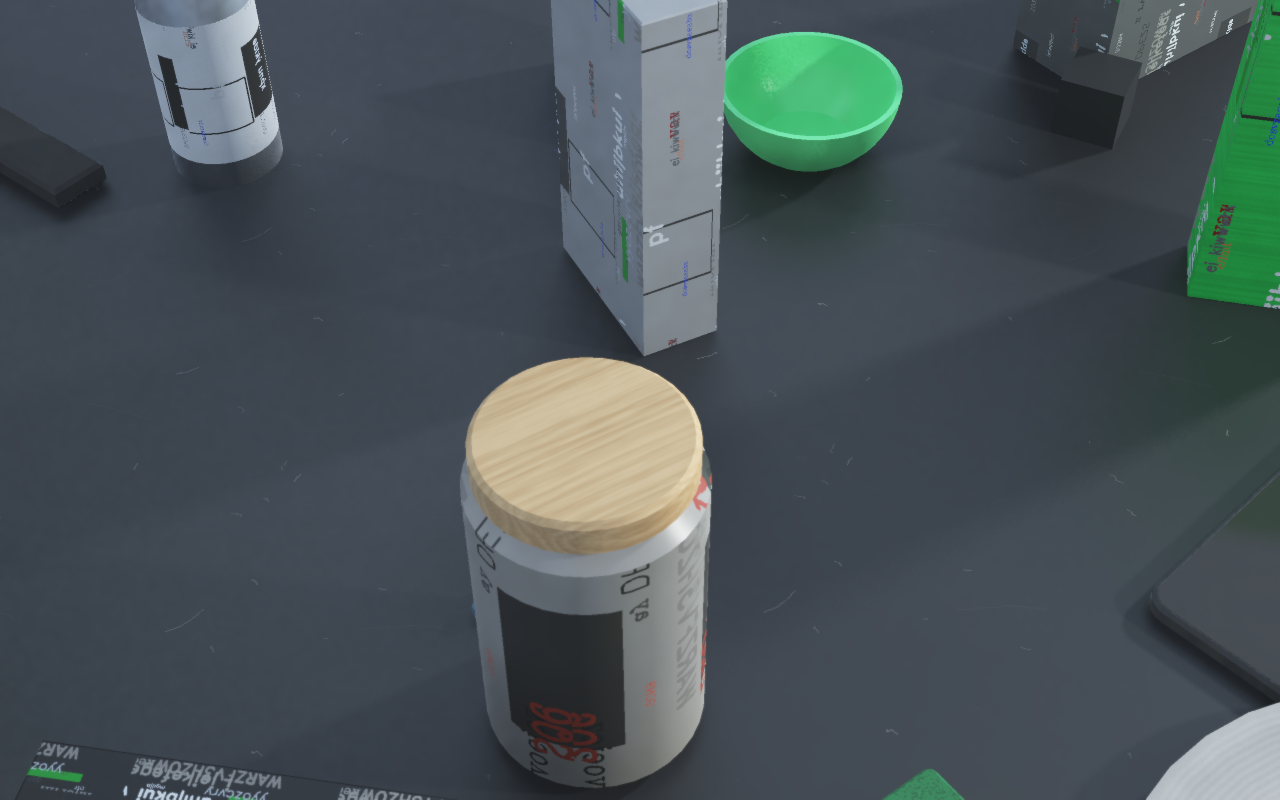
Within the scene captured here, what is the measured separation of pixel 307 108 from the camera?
2.971 ft

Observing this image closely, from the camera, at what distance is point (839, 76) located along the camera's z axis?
889mm

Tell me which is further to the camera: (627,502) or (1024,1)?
(1024,1)

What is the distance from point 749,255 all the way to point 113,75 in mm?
371

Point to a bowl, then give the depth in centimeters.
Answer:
(810, 99), 89.4 centimeters

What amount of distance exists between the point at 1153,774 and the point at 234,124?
517 mm

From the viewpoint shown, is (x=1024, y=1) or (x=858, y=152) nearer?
(x=858, y=152)

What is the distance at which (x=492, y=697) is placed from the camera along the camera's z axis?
606 millimetres

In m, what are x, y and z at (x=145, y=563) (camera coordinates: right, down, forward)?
(-0.200, 0.066, 0.691)

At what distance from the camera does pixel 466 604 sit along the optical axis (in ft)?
2.214

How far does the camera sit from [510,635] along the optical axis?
560mm

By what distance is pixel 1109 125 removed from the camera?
34.14 inches

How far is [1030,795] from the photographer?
0.613 meters

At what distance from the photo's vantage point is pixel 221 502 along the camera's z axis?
2.340ft

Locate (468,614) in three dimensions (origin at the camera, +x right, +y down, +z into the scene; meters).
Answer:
(-0.067, 0.084, 0.671)

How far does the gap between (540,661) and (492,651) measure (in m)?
0.026

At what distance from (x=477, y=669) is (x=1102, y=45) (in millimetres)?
475

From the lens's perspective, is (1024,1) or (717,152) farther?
(1024,1)
